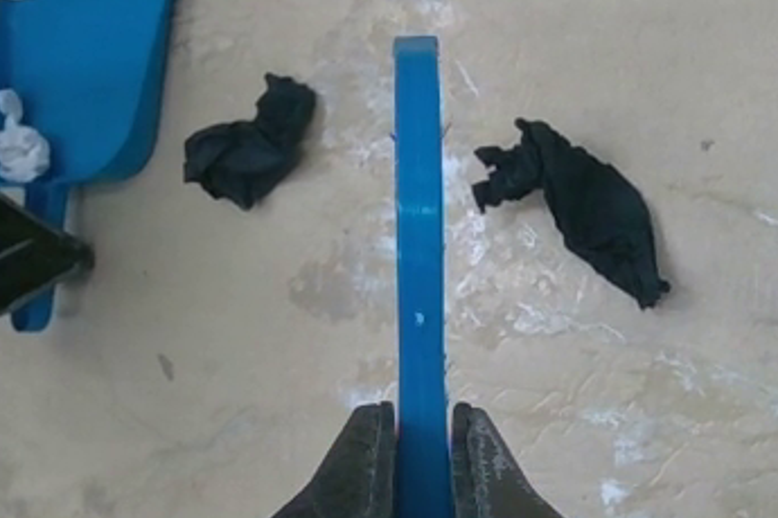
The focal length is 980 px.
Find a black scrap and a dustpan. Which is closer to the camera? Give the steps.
Black scrap: at (598, 210), depth ~ 36.0 cm
Dustpan: at (75, 46), depth ~ 50.2 cm
Compare the depths: 36.0 < 50.2
Answer: black scrap
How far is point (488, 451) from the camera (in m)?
0.12
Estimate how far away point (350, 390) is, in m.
0.41
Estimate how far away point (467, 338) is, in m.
0.39
